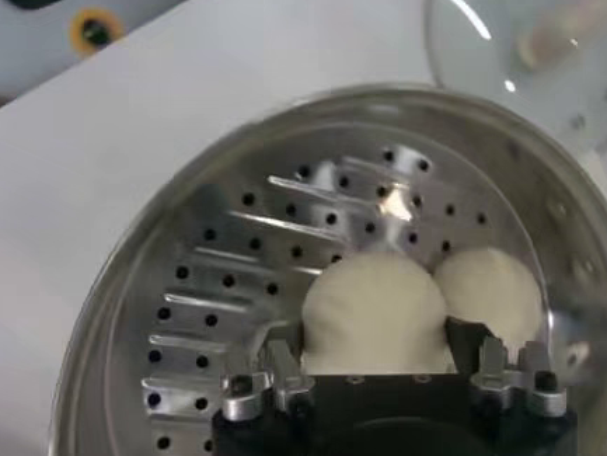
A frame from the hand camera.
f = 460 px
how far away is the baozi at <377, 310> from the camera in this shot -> 23.0 cm
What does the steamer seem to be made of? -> It seems to be made of shiny metal.
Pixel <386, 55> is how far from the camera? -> 43.3 cm
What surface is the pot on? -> It is on a plain white surface.
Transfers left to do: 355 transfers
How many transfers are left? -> 355 transfers
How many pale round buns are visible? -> Two buns
